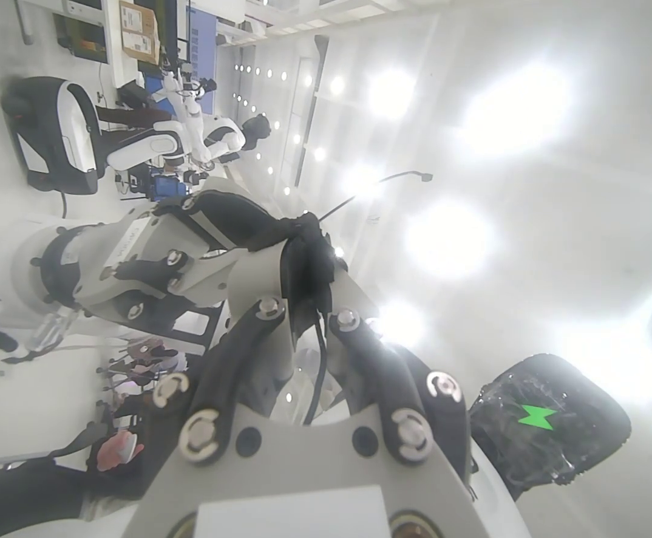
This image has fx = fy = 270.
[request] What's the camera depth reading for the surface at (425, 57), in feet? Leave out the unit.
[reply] 19.3
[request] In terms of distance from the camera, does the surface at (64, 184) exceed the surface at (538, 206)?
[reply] No
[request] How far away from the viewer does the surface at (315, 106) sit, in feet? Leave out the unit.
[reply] 24.7
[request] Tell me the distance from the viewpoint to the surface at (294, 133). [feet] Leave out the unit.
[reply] 25.7
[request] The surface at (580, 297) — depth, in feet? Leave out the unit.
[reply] 13.7
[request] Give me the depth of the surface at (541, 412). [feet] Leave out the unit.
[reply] 1.5
